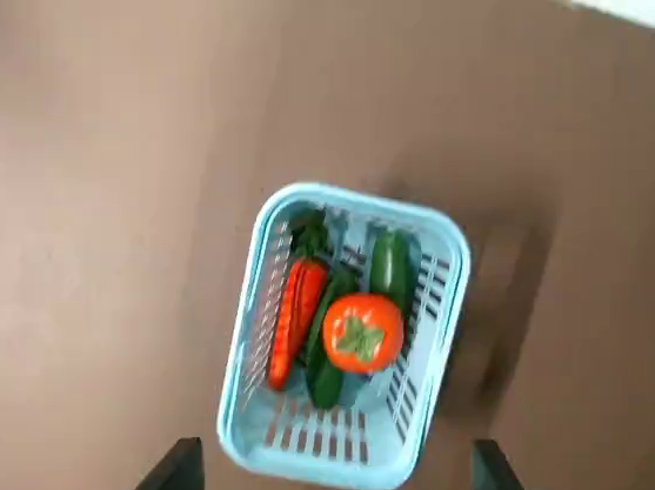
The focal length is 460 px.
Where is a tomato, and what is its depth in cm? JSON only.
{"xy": [363, 331], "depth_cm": 48.5}
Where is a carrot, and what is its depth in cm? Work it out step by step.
Pixel: (295, 307)
Endpoints: (271, 385), (312, 261)
Size in the image = √((312 − 271)² + (385 − 261)²) = 131 px
Physical size ≈ 16.2 cm
Distance from the camera = focal length × physical size / size in the image = 460 × 16.2 / 131 = 56.9 cm
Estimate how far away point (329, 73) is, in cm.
52.6
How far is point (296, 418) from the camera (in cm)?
52.0
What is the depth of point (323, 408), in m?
0.546
